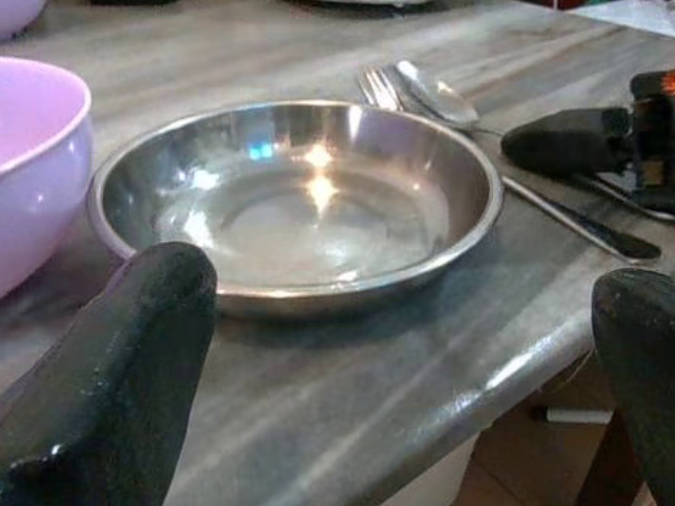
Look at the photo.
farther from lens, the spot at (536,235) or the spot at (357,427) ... the spot at (536,235)
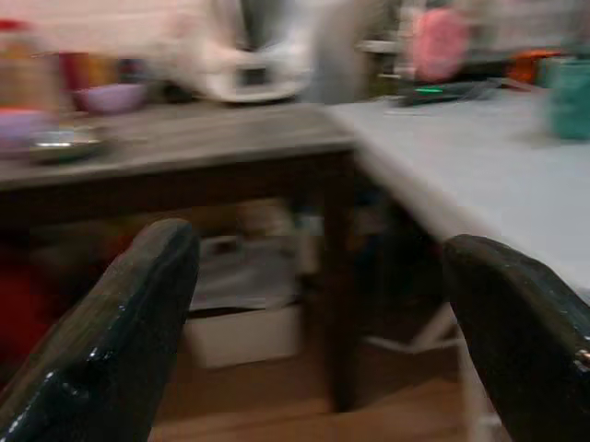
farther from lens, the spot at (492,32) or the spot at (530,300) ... the spot at (492,32)
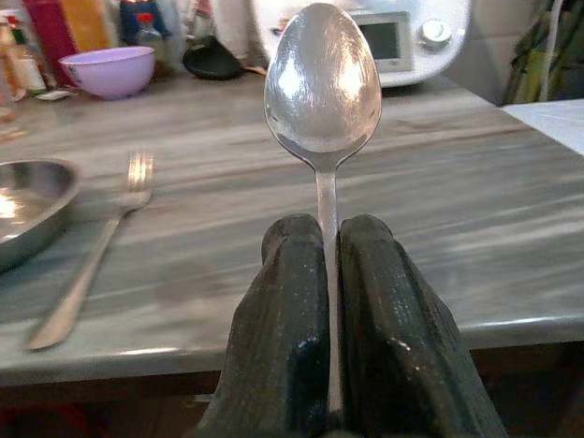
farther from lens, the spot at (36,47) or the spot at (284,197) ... the spot at (36,47)
